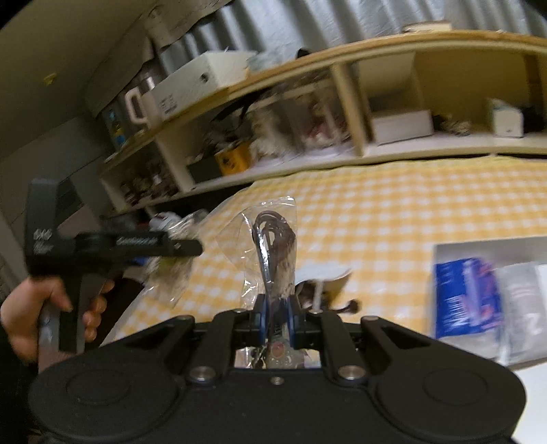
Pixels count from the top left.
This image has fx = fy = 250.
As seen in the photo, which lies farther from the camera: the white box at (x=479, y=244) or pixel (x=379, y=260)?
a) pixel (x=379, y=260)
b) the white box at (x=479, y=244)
a
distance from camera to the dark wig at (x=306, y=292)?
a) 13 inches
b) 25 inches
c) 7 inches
a
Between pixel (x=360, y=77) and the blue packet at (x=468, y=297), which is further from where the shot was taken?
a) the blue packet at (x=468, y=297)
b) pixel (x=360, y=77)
b
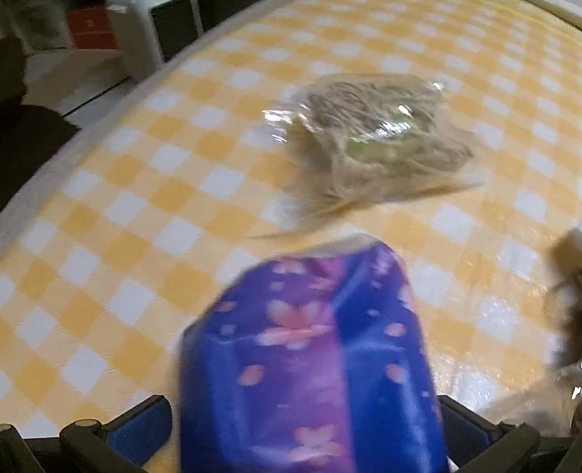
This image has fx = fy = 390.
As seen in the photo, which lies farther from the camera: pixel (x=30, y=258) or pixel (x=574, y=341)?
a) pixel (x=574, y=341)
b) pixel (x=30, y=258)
b
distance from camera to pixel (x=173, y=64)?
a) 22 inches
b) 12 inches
b
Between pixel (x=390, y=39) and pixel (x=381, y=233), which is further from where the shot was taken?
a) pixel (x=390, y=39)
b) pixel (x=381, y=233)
a
